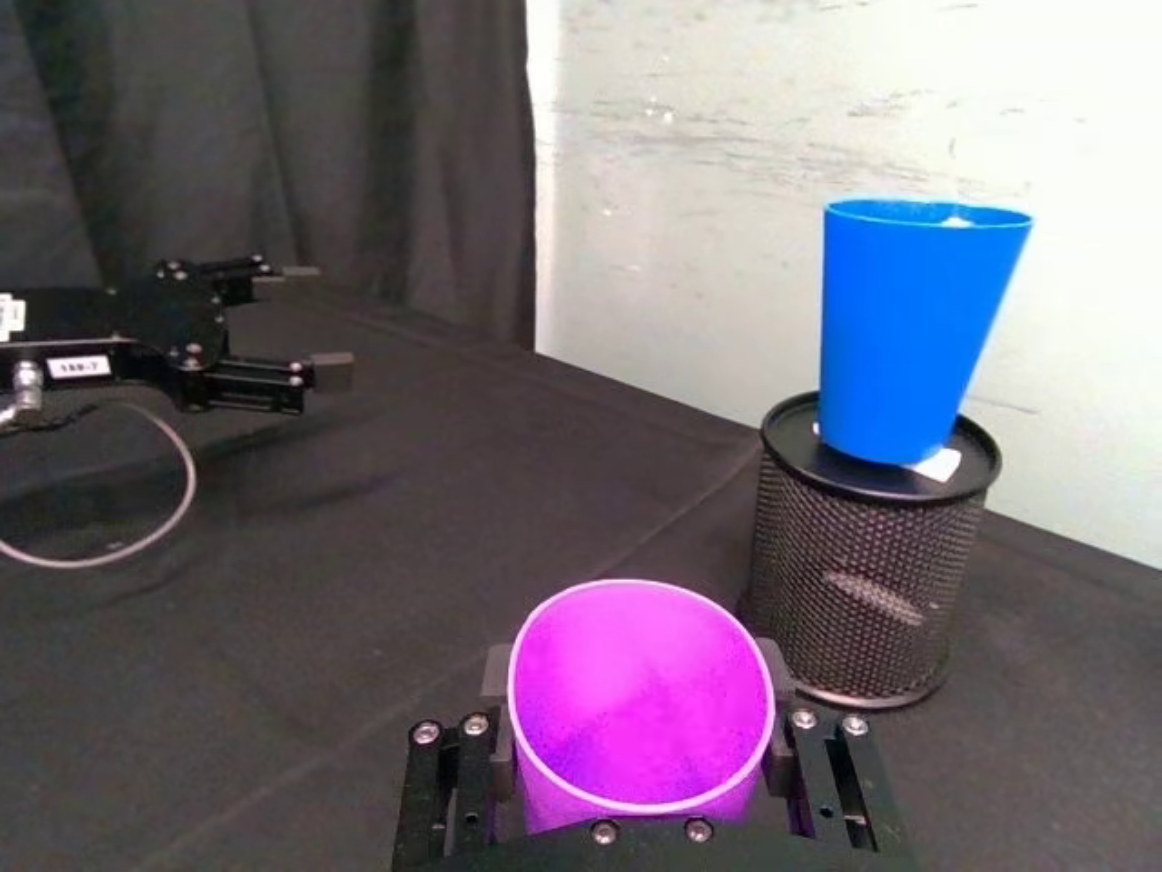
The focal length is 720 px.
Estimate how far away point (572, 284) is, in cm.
98.5
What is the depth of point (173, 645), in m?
0.301
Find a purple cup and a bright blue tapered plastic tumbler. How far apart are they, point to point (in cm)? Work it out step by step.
Purple cup: pixel (640, 685), depth ~ 16.9 cm
Bright blue tapered plastic tumbler: pixel (917, 273), depth ~ 21.0 cm
Difference in the image plane ~ 13.7 cm
Depth difference = 21.0 - 16.9 = 4.1 cm
Distance = sqrt(difference in the image plane**2 + depth difference**2) = sqrt(13.7**2 + 4.1**2) = 14.3 cm
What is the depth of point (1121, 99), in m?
0.535
